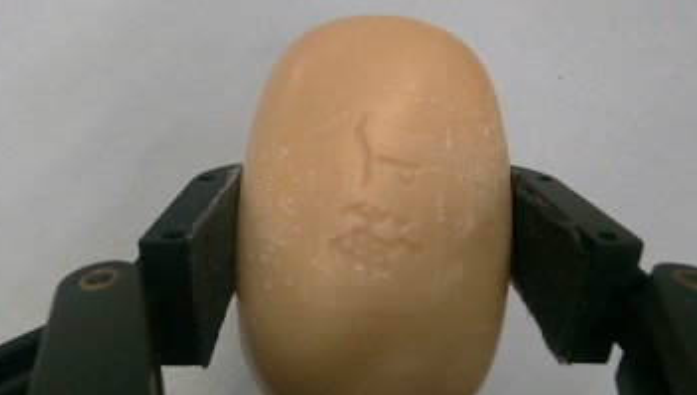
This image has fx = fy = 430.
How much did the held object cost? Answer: I can't tell its price from the photo.
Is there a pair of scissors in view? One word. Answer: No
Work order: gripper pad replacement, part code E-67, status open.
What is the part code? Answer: E-67
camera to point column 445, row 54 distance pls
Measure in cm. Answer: The camera is 9.8 cm from point column 445, row 54.
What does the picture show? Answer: A smooth, rounded orange-tan object with engraved marks is held between two black gripper fingers over a plain light grey surface.
